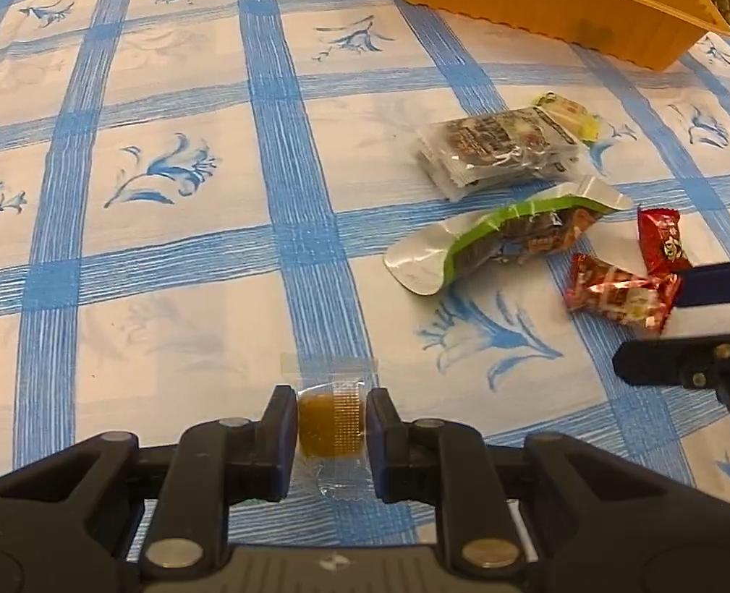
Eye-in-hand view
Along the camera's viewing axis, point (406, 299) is 0.220 meters out.
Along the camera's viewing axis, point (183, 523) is 0.067 meters out.
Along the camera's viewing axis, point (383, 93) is 0.294 meters out.
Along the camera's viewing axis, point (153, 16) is 0.335 meters out.
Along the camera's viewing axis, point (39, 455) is 0.169 meters out.
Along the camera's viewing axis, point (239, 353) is 0.201 meters out.
